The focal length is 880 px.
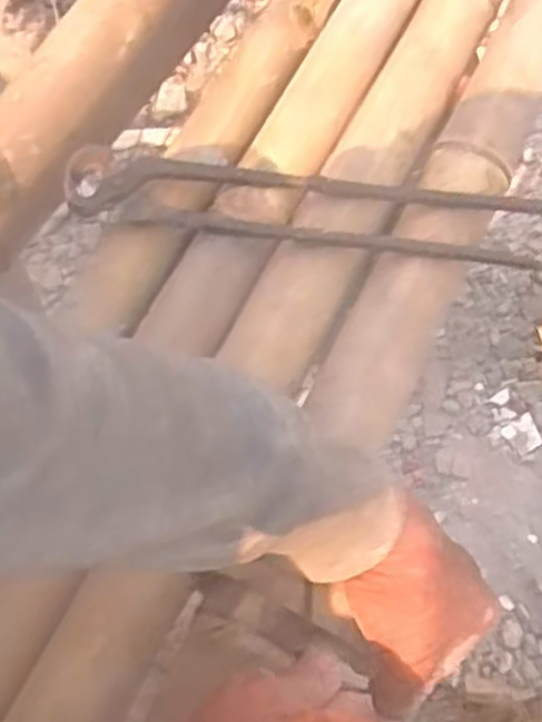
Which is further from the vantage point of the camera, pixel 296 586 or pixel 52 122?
pixel 52 122

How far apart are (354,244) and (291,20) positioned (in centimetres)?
19.9

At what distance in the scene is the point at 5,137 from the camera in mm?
561

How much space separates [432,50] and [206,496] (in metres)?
0.406

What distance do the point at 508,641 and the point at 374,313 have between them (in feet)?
6.647

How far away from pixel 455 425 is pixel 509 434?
15.3 centimetres

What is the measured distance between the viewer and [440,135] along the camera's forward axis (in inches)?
22.63

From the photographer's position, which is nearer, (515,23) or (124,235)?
(124,235)

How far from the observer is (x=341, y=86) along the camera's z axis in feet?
1.934

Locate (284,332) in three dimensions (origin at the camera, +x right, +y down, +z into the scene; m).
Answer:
(0.008, -0.018, 0.532)

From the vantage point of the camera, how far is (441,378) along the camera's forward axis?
257.6cm

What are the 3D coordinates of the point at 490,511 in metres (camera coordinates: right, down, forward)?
(0.609, 0.413, 2.459)

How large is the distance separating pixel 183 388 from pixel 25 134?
12.19 inches

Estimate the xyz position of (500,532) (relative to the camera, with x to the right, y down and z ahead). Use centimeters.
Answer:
(63.1, 46.8, 244.4)

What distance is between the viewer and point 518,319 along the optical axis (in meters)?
2.702

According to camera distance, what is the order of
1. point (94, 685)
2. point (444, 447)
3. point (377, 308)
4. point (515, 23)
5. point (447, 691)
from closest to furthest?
point (94, 685), point (377, 308), point (515, 23), point (447, 691), point (444, 447)

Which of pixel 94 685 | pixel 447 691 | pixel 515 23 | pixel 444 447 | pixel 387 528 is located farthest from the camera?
pixel 444 447

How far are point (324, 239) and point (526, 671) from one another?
6.737ft

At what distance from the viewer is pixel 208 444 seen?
33.6 centimetres

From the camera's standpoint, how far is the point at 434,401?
257.4 centimetres

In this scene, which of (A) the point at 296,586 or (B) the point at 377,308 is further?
(B) the point at 377,308

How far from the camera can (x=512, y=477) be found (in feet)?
8.169

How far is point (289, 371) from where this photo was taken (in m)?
0.530
